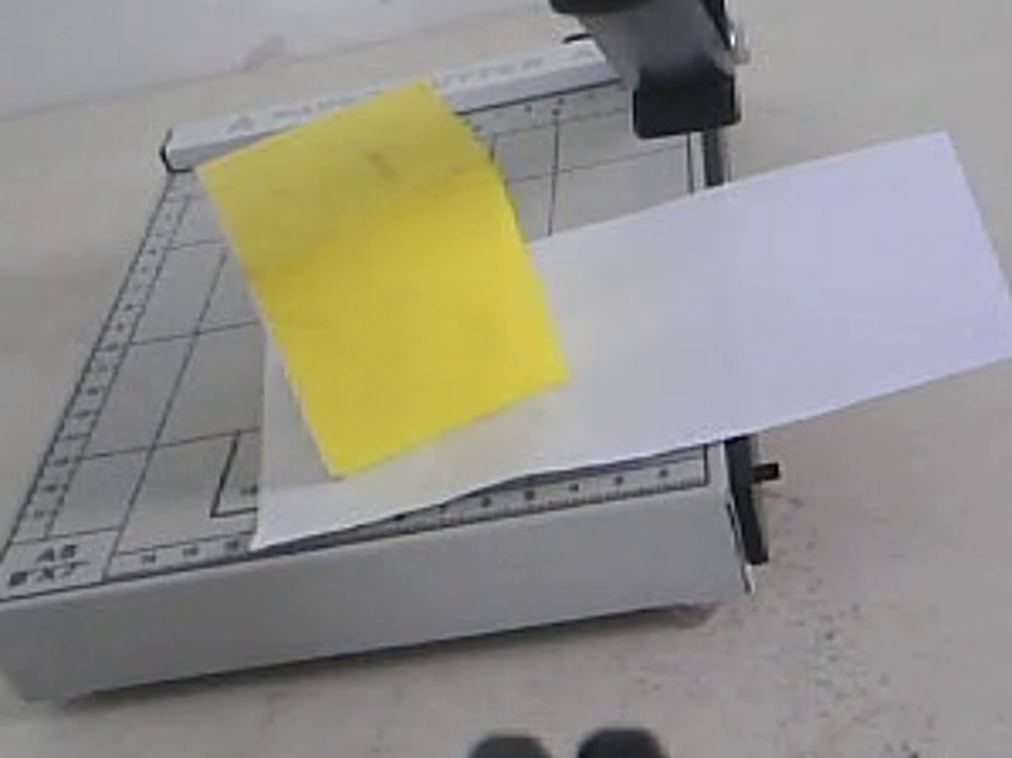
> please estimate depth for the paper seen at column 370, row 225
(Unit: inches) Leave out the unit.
14.2
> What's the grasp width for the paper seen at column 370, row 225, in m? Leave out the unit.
0.059
